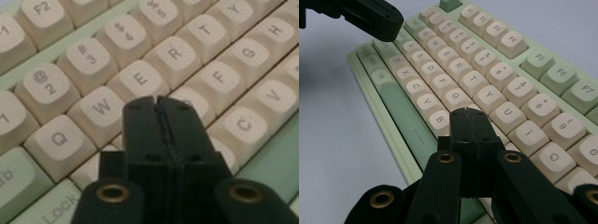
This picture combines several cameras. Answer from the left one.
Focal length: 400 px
Give me the range from the camera to the keyboard seen at [92, 57]. Report lengths in centimetres. Round it. Digits only.

14

What depth does the camera see the spot at [2, 11] at? Report lengths in centimetres. Round it. Digits only.

16

Estimate depth: the spot at [248, 221]. Report lengths in centimetres. Round it. Digits only.

6

Camera distance of the spot at [235, 137]? Report lengths in centimetres. Round it. Digits only.

14

How far is the spot at [103, 97] from where the picture was taken? Report lengths in centimetres. Round it. Digits only.

14

From where this photo was taken, how far away is the spot at [106, 90]? Report lengths in centimetres. Round it. Digits only.

14

From the camera, how far is the spot at [121, 42]? Report lengths in centimetres. Round it. Digits only.

15

